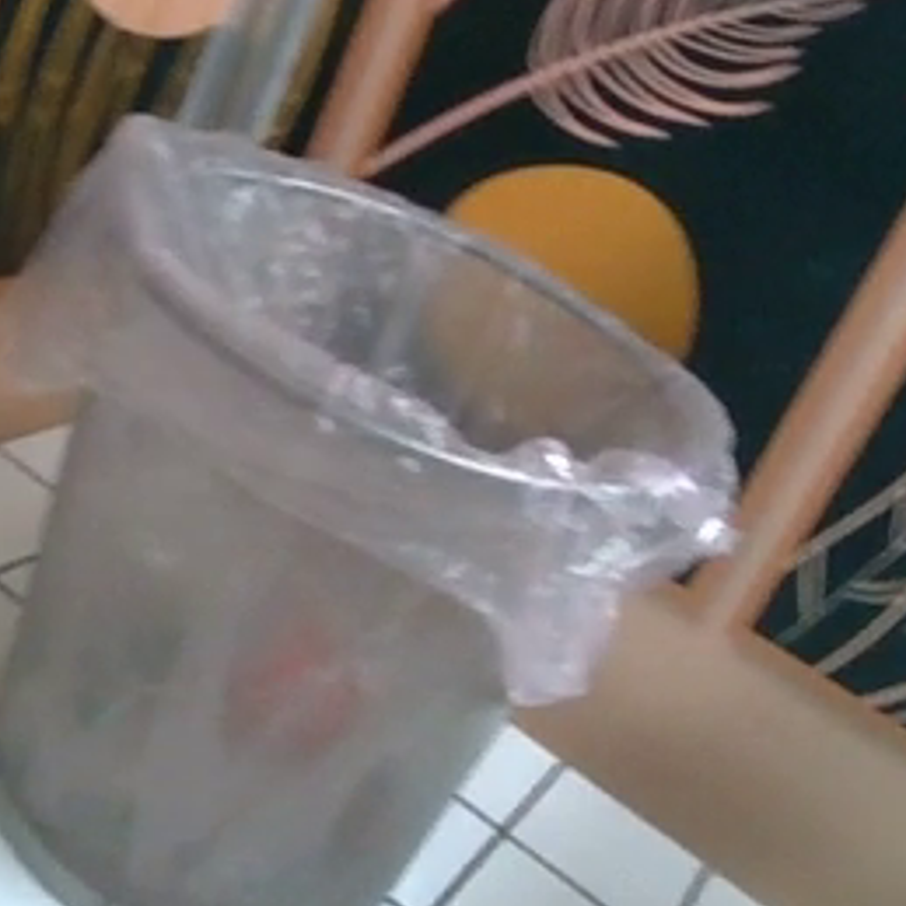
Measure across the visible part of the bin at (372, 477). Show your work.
True size ~ 35.6 cm
Opposite edges: (61, 897), (478, 242)
Size in the image = sqrt((478 - 61)**2 + (897 - 242)**2) = 776 px
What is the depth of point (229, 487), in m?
0.501
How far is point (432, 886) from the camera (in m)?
0.693
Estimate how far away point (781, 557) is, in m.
0.821
